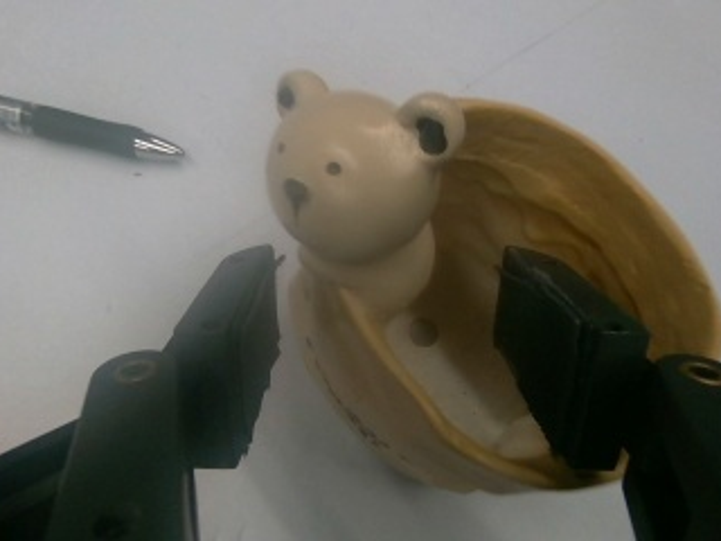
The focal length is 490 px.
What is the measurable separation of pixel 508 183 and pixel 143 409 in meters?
0.09

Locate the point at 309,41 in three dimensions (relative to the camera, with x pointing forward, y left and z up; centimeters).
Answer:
(20.9, 2.2, 9.8)

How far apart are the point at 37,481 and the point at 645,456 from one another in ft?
0.27

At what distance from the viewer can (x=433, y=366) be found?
0.16 metres

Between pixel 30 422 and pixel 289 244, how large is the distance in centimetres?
9.6

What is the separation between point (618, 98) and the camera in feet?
0.70

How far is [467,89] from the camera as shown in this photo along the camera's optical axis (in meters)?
0.21

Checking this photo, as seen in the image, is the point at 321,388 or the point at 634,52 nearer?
the point at 321,388

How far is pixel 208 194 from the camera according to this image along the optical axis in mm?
176

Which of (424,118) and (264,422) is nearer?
(424,118)

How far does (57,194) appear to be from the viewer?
17.1 cm

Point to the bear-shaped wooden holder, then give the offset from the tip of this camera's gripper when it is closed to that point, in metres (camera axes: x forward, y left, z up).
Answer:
(354, 183), offset (-0.036, 0.007, 0.020)

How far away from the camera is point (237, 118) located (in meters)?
0.19

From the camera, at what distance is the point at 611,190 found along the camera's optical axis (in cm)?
9.8

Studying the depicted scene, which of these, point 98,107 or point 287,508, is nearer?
point 287,508

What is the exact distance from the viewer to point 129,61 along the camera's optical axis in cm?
19.6

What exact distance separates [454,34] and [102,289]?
7.06 inches

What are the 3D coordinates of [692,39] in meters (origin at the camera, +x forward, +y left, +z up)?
(0.233, -0.157, 0.109)
